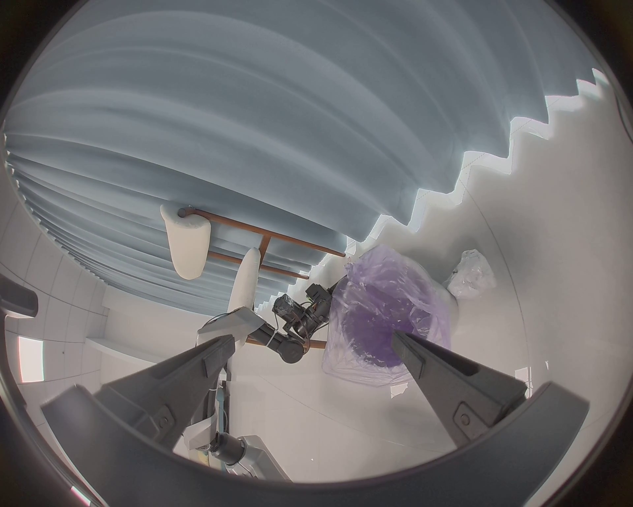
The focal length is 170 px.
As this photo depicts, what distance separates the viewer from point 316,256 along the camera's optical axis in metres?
0.92

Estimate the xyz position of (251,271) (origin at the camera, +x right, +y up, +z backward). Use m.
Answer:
(-0.202, -0.055, -0.523)

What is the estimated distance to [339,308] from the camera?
0.38 meters

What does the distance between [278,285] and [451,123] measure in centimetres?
119.1

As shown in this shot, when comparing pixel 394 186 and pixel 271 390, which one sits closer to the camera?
pixel 394 186

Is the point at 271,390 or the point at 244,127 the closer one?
the point at 244,127

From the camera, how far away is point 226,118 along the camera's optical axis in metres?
0.25

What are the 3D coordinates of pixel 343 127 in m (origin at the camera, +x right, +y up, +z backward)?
(0.068, 0.306, -0.357)

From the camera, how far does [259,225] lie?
613 mm

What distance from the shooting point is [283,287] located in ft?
3.89

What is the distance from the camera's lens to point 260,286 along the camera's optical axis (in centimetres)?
113.7

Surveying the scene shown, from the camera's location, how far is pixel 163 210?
0.41m

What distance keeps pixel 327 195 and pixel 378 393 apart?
67.6 cm

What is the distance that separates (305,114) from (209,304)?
88.83 inches

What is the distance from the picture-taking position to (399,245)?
0.58m

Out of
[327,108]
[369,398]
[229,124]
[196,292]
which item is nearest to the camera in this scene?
[229,124]

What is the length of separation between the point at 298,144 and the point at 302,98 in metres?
0.11

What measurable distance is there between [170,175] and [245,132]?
375 mm

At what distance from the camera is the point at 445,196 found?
1.502 ft

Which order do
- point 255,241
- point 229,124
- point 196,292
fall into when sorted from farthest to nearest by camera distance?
point 196,292, point 255,241, point 229,124

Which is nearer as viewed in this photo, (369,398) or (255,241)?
(369,398)

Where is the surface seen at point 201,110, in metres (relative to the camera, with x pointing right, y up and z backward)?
(-0.215, 0.271, -0.228)

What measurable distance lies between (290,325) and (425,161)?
1.728 ft
